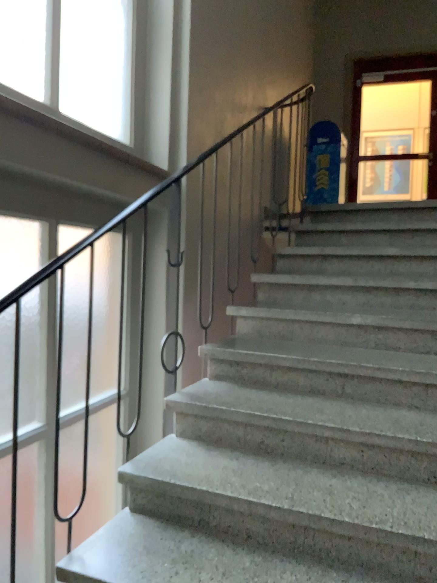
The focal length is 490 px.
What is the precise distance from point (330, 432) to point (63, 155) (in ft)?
4.51

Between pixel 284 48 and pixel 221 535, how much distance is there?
4.50 metres

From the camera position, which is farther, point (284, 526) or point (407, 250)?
point (407, 250)

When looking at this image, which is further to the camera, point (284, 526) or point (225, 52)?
point (225, 52)

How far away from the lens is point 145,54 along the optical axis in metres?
2.62

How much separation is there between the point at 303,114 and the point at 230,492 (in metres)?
3.33

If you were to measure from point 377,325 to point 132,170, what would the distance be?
1326mm

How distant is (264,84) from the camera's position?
13.7 ft

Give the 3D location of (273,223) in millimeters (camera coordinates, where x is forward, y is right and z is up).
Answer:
(3217, 364, 406)

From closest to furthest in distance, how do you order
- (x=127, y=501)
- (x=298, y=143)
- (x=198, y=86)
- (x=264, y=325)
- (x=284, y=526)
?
(x=284, y=526) < (x=127, y=501) < (x=264, y=325) < (x=198, y=86) < (x=298, y=143)

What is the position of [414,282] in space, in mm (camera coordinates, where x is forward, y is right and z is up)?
(2490, 998, 14)

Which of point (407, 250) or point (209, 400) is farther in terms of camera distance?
point (407, 250)

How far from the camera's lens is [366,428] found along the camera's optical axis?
1.69 metres

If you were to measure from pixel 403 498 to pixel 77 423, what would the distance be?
4.41 ft

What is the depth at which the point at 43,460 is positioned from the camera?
176 centimetres

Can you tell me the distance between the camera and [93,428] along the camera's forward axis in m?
2.17

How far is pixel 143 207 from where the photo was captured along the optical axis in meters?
1.93

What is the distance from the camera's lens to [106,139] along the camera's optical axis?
2.04 meters

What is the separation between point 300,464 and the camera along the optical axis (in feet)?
5.70

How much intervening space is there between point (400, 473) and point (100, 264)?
1.22 meters

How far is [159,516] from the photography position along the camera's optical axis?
1.66m

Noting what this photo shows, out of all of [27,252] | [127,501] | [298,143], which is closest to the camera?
[127,501]

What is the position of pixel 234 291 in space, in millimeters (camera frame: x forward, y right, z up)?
(2824, 97, -37)
